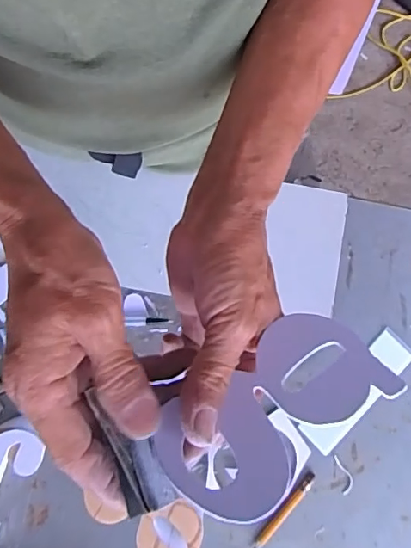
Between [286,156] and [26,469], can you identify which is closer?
[286,156]

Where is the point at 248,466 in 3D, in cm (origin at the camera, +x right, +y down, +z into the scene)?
(2.2, 9.4, 26.9)

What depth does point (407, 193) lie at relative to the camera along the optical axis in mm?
1265

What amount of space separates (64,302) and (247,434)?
11.7 cm

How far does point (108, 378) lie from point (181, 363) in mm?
90

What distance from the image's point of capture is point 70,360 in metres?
0.260

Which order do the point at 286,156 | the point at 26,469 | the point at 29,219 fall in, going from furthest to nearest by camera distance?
the point at 26,469 > the point at 286,156 > the point at 29,219

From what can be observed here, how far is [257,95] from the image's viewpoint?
31.3 centimetres

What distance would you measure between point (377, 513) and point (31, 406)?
1.343ft

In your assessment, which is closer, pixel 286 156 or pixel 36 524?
pixel 286 156

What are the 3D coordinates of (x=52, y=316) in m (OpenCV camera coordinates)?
(-0.073, 0.018, 0.249)

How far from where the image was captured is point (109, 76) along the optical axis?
12.20 inches

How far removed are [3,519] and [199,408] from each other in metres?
0.378

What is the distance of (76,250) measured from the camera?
10.25 inches

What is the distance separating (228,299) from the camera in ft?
0.902

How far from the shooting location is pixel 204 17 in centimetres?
30.0

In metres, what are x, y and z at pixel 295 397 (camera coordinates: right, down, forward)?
(0.049, 0.065, 0.282)

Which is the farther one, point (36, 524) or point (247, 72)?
point (36, 524)

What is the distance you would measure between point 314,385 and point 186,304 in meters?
0.097

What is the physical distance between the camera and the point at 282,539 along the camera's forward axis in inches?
20.94

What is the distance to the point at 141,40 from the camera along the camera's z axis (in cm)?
29.6

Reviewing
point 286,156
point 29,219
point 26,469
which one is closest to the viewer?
point 29,219

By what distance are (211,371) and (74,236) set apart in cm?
10.1
